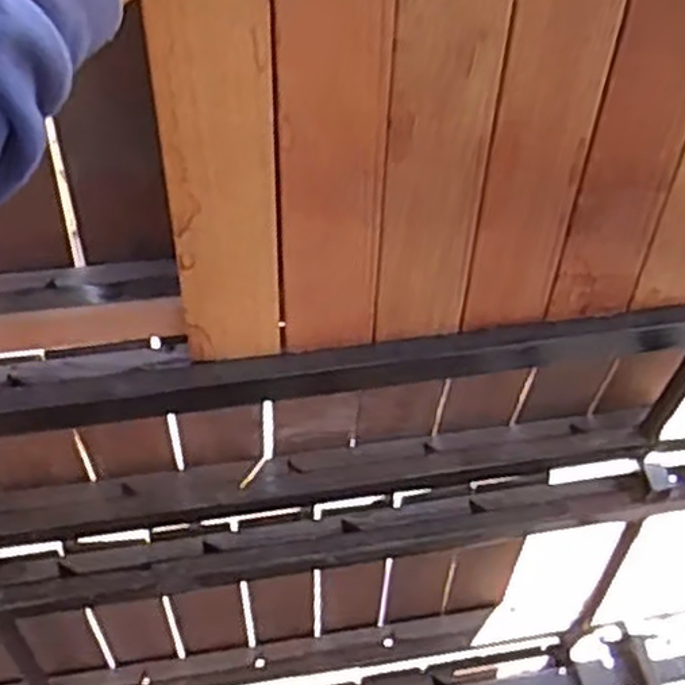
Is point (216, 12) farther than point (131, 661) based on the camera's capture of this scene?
No

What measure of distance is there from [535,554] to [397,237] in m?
0.665

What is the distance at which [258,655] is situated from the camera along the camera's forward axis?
1073 mm

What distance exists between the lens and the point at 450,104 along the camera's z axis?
537 millimetres

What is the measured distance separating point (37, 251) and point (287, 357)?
0.198 meters

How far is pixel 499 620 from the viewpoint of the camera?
1.123 m

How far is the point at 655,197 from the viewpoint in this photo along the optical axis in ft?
2.061

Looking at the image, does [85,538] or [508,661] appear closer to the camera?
[85,538]

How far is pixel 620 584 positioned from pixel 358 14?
91.7cm

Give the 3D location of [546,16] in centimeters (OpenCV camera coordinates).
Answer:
(11.3, -18.1, 50.2)

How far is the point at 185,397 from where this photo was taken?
0.695 m

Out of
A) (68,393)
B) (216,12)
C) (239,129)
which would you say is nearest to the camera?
(216,12)

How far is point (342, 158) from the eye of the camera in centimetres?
55.0

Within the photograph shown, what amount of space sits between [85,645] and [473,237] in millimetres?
692

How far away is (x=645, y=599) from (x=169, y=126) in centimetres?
92.5

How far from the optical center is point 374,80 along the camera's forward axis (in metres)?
0.513

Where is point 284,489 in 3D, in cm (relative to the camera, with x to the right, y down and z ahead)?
(-5.5, 13.9, 85.5)

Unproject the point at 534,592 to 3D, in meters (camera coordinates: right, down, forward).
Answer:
(0.236, 0.308, 1.133)

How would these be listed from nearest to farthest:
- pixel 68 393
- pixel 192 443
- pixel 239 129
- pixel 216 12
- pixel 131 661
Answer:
1. pixel 216 12
2. pixel 239 129
3. pixel 68 393
4. pixel 192 443
5. pixel 131 661

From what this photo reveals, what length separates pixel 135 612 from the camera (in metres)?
1.038

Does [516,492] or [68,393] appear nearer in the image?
[68,393]

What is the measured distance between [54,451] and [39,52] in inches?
20.10

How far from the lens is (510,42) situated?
514 mm
